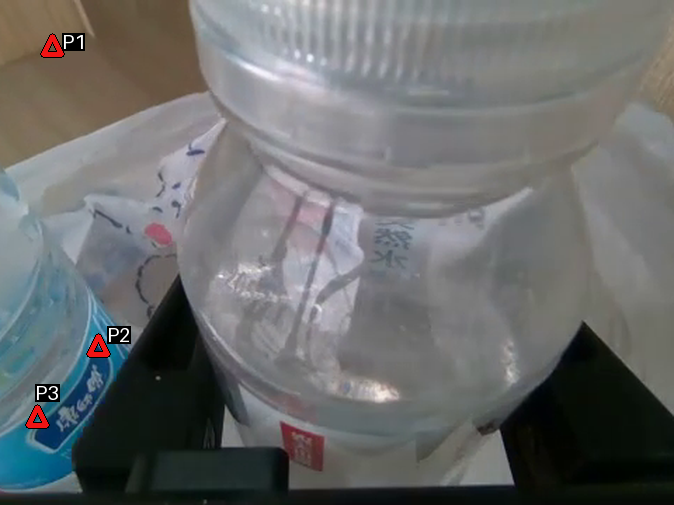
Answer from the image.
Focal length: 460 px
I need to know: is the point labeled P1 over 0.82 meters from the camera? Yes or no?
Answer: no
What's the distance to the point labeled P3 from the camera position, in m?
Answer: 0.114 meters
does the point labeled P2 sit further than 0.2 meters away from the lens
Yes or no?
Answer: no
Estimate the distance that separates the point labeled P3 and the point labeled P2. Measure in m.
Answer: 0.025 meters
